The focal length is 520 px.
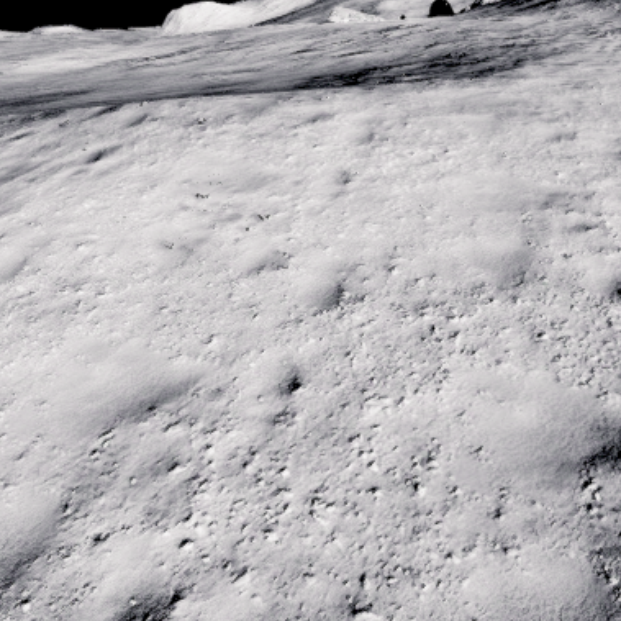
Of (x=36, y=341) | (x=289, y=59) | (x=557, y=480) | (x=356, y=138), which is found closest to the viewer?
(x=557, y=480)

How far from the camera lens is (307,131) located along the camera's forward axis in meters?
9.34

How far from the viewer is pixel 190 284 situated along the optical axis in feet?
21.0

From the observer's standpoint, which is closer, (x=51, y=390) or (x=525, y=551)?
(x=525, y=551)

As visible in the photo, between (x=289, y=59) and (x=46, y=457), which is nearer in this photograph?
(x=46, y=457)

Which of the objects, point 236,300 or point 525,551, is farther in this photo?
point 236,300

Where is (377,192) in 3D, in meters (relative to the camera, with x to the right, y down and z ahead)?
(0.98, -1.71, 7.92)

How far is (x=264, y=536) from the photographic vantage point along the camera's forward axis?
3.93m

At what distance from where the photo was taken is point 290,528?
3961 millimetres

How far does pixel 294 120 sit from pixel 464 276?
197 inches

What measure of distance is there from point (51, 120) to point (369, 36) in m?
18.2

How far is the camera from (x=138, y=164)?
8.55 m

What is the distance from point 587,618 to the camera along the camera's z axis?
3.27 m

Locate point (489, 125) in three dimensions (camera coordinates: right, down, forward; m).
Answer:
(3.11, -3.19, 9.50)

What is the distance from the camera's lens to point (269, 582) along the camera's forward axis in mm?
3638

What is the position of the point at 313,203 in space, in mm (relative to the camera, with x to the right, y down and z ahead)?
(39, -1516, 7747)

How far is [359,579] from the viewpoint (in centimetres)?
360

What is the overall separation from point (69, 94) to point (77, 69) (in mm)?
8980

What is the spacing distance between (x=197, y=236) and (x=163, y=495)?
389cm

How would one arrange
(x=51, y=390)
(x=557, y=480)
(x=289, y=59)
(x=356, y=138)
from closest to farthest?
(x=557, y=480) < (x=51, y=390) < (x=356, y=138) < (x=289, y=59)

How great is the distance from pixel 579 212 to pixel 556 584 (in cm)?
531

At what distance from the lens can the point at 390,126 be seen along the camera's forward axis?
9.46m

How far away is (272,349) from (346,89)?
7.75m
